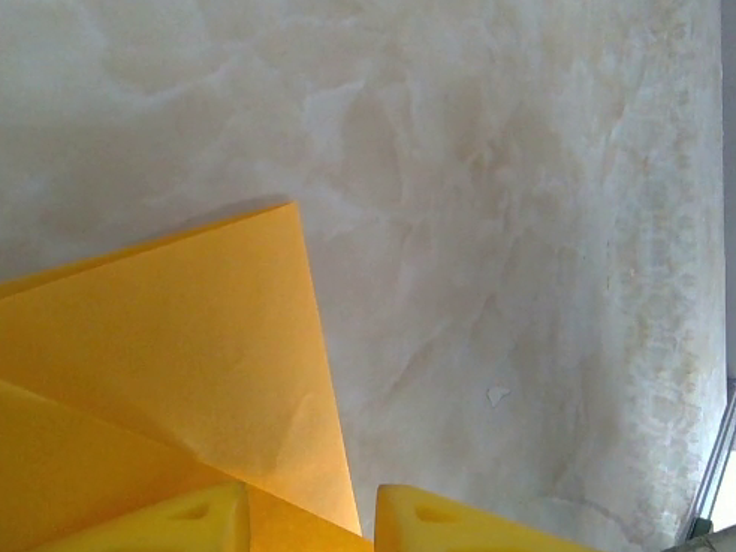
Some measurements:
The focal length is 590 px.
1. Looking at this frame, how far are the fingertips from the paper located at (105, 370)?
0.039 m
